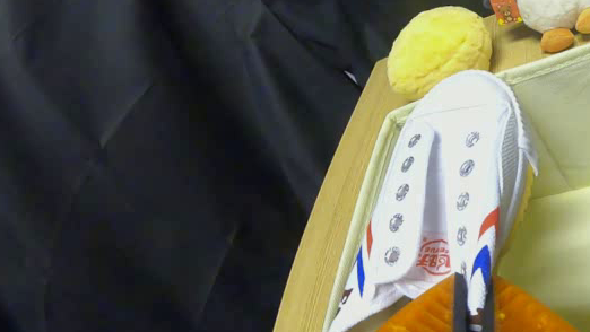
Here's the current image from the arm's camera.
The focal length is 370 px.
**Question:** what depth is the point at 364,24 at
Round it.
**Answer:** 91 centimeters

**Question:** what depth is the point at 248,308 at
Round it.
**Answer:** 91 centimeters

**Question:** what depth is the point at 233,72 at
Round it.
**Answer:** 96 centimeters

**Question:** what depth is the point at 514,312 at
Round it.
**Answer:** 10 centimeters

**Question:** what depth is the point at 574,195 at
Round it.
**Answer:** 27 centimeters

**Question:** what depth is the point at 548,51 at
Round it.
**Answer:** 40 centimeters

